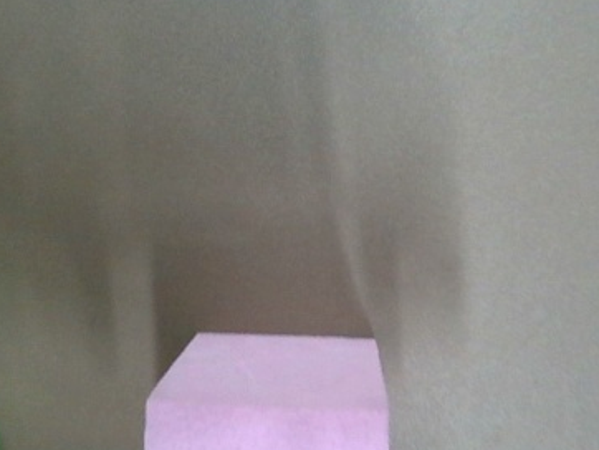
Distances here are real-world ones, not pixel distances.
1. Could you work out the distance between pixel 460,313 and pixel 436,232? A rough figure will do. Spell it out.
three centimetres
2. Along the viewing direction, how far away is pixel 548,288? A rough figure will do. Spell it out.
twenty centimetres
3. How far from the camera would you say pixel 119,177 is? A rough figure will do. Spell it out.
twenty-one centimetres
4. What's the distance to pixel 460,313 from the camera position? A rough figure will do. Spell it out.
twenty-one centimetres
5. distance from camera to pixel 244,354? A rough figure will do. Spell it out.
nineteen centimetres
6. Is the separation between pixel 235,204 and the camera under 49 centimetres? Return a boolean.
true
7. Camera-to-pixel 436,232 range? A rough figure will do. Spell it out.
twenty-one centimetres
8. How far does pixel 472,67 lie from the point of view of this shot? A rough figure will do. Spell it out.
twenty centimetres
